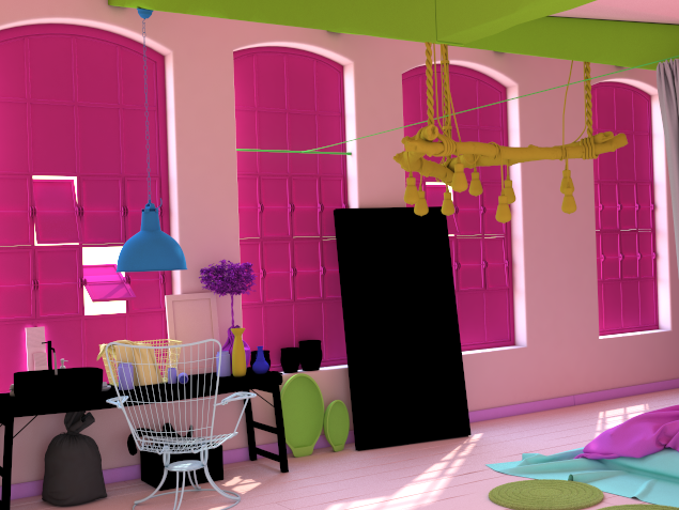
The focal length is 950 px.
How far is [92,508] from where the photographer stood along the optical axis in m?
7.03

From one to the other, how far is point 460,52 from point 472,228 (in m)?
1.83

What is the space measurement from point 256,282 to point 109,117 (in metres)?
1.92

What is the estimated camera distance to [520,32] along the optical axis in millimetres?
6525

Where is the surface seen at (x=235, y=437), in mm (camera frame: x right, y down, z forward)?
(-892, 1587, 8351)

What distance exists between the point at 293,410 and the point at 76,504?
215 centimetres

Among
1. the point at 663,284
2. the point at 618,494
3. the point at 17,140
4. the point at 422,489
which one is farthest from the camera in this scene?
the point at 663,284

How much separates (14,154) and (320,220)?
2.76m

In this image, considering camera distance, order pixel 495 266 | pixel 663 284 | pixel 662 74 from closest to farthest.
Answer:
1. pixel 662 74
2. pixel 495 266
3. pixel 663 284

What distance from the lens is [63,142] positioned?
7.89 meters

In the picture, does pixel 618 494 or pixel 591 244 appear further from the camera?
pixel 591 244

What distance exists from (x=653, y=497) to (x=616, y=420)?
2.96m

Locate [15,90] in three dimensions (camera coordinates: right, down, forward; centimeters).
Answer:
(-254, -130, 771)

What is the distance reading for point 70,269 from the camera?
789 centimetres

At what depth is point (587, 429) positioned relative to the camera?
898 centimetres

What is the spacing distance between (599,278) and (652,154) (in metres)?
1.78

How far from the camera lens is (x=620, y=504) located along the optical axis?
6.35 meters

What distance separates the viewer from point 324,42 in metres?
8.85

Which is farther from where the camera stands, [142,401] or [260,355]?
[260,355]

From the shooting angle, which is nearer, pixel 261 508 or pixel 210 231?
pixel 261 508

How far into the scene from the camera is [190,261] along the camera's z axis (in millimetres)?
8171

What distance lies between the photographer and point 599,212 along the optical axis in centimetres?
1092

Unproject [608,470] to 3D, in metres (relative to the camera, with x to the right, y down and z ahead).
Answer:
(2.06, 1.65, 7.12)
